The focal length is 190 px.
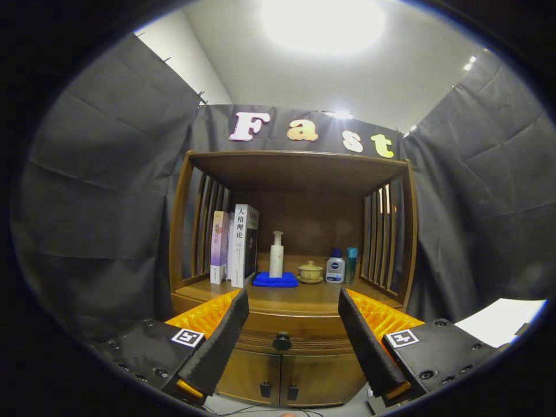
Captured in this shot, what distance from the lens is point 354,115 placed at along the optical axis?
2054 mm

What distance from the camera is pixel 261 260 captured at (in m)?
0.688

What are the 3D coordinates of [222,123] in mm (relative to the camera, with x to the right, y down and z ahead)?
(-448, -752, 1293)

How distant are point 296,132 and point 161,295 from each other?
1557 millimetres

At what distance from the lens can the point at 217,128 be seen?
1.261 meters

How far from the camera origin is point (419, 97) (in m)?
1.423

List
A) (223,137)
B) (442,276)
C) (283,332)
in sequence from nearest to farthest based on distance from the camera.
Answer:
(283,332) < (442,276) < (223,137)

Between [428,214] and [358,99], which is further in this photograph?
[358,99]

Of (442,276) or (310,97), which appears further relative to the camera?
(310,97)

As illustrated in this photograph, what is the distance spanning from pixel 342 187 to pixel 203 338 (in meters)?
0.613

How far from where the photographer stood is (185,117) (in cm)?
114.8

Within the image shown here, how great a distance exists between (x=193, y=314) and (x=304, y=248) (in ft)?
2.023

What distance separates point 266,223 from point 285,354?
0.524m

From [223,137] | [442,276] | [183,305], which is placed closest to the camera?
[183,305]

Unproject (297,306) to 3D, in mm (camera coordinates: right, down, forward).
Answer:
(37, 244, 363)

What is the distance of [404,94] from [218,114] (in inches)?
83.60

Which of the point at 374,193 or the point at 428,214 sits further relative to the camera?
the point at 428,214

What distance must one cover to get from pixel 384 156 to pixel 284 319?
160.2 centimetres

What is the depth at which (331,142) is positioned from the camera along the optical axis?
137.4cm

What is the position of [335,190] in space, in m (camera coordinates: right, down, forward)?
(0.202, -0.074, 0.652)

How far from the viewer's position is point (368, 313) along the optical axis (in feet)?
0.307

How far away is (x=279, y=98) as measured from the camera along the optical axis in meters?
2.133

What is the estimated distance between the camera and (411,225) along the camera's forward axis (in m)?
0.330
